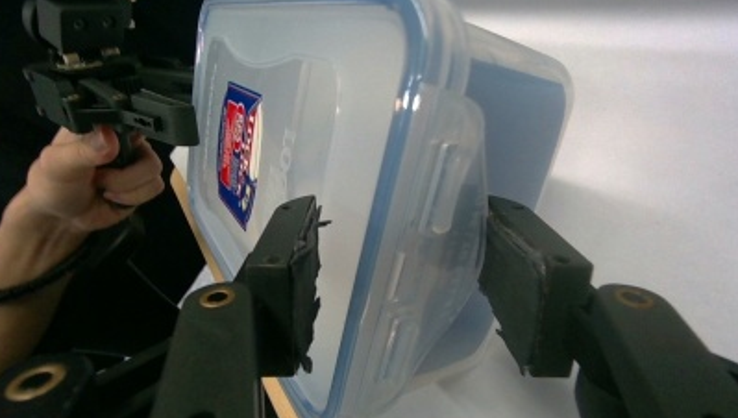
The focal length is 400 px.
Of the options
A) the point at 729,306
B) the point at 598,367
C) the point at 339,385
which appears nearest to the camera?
the point at 598,367

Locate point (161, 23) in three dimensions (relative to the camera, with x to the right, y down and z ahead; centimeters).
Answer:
(-50.7, -45.5, 96.6)

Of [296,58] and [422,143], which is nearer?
[422,143]

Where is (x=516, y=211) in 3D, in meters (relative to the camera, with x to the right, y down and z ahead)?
(0.034, 0.001, 0.093)

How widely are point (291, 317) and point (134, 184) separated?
27.6cm

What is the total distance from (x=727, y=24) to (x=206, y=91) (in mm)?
237

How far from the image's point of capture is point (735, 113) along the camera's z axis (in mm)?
135

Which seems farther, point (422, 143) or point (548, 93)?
point (548, 93)

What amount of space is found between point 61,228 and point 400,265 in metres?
0.329

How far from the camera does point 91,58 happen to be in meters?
0.253

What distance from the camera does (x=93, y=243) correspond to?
1.106ft

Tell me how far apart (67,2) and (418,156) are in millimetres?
259

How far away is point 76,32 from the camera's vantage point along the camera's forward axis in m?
0.237

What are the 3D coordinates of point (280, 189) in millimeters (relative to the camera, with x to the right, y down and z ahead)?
(-36, -8, 165)

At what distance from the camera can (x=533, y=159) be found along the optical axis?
12.1 cm

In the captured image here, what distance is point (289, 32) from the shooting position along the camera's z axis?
0.476ft

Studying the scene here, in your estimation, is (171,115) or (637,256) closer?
(637,256)

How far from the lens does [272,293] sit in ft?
0.227

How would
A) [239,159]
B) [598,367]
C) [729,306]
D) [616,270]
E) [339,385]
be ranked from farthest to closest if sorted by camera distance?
[239,159], [616,270], [729,306], [339,385], [598,367]

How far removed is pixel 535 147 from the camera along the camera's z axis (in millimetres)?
117

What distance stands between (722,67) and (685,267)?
2.99 inches

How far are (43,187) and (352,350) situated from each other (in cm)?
29.0

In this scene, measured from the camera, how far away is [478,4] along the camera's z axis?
0.245 metres
